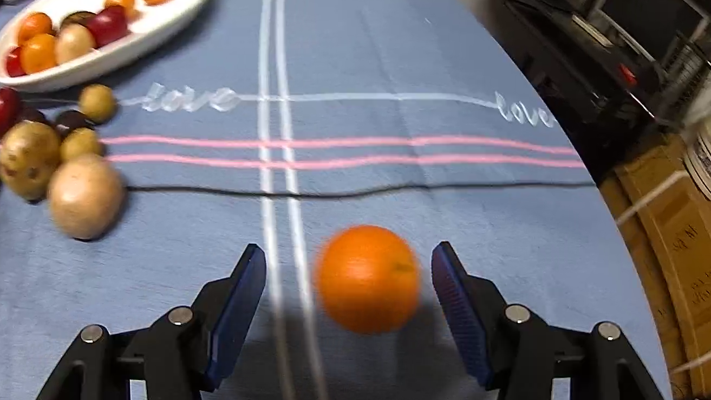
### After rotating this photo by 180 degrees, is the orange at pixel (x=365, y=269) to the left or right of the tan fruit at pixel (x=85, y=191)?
Left

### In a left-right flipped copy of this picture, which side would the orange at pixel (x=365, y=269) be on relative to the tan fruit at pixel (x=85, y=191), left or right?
Left

